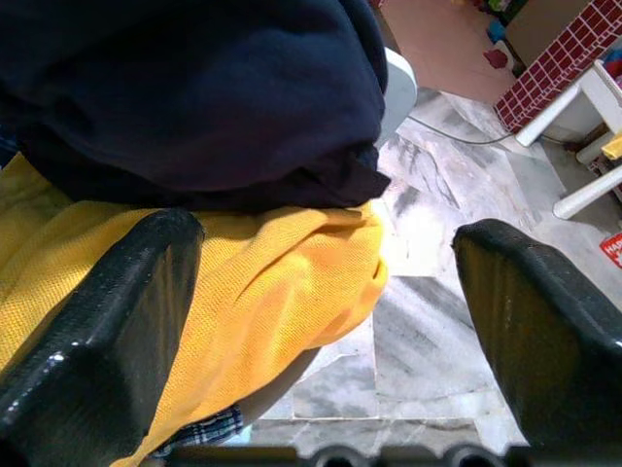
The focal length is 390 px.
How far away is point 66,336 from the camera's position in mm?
57

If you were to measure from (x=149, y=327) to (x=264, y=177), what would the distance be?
0.323 ft

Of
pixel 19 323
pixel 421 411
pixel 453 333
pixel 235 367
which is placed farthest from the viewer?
pixel 453 333

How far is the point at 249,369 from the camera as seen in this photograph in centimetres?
17.0

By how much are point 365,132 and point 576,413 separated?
0.418ft

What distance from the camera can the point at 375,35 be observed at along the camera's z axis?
0.164m

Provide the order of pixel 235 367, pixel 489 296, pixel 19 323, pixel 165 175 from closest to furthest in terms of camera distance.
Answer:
pixel 489 296
pixel 19 323
pixel 165 175
pixel 235 367

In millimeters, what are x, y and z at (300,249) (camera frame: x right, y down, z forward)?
(-4, 8, 180)

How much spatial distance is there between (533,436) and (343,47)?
125 millimetres

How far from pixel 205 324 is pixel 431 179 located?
1.343m

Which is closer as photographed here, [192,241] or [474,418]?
[192,241]

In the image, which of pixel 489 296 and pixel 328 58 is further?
pixel 328 58

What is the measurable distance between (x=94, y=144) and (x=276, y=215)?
0.077 m

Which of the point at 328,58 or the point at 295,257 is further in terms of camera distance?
the point at 295,257

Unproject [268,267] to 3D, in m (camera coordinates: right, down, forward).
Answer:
(-0.017, 0.015, 0.168)

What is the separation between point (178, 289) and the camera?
0.085 m

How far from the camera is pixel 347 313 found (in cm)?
20.8

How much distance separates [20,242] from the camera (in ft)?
0.528

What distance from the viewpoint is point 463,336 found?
1059 mm

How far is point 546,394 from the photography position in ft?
0.226

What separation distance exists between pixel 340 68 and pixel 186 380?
0.126m

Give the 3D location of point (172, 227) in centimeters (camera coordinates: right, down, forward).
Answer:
(-2.9, -0.1, 8.3)

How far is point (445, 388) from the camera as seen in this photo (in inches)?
37.57
